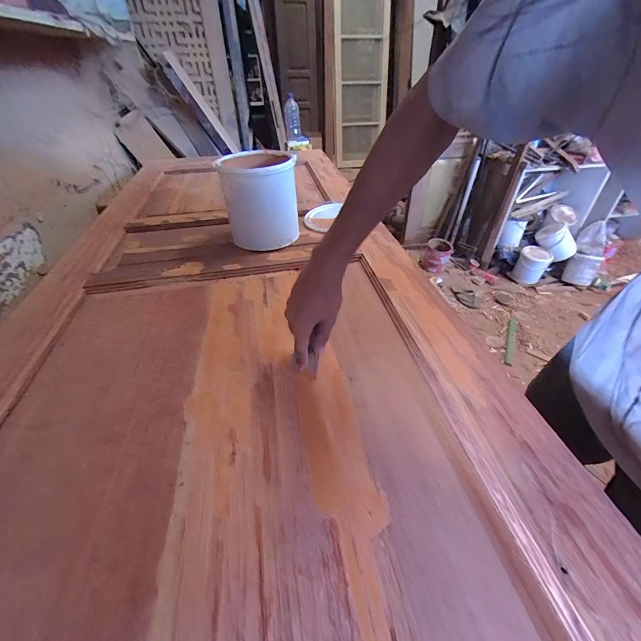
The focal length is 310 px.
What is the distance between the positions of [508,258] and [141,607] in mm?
2658

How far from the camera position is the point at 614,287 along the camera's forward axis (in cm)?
217.0

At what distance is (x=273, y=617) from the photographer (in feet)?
0.892

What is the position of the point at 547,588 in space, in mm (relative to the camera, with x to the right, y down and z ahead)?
(204, 241, 283)

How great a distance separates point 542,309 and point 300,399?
2158 millimetres

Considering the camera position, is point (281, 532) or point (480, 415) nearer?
point (281, 532)

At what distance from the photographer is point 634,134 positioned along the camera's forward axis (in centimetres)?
25.8

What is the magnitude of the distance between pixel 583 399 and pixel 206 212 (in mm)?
1057

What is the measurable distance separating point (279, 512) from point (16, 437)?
1.224 feet

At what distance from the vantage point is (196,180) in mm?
1296

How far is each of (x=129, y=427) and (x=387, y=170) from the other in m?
0.466

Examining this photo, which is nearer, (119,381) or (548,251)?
(119,381)

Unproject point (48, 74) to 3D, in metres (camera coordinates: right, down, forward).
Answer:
(-0.915, -0.829, 1.061)

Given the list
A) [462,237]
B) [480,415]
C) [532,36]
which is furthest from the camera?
[462,237]

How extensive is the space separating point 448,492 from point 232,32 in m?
2.918

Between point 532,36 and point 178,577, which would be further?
point 178,577

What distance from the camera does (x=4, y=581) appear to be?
0.293 meters

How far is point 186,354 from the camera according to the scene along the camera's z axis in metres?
0.517

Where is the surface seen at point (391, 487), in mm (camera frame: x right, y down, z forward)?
(79, 186, 351)

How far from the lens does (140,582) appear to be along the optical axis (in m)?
0.293

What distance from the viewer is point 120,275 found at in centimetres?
71.6

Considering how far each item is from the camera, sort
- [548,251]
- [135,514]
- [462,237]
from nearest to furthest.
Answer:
1. [135,514]
2. [548,251]
3. [462,237]

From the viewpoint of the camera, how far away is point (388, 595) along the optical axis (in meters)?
0.281
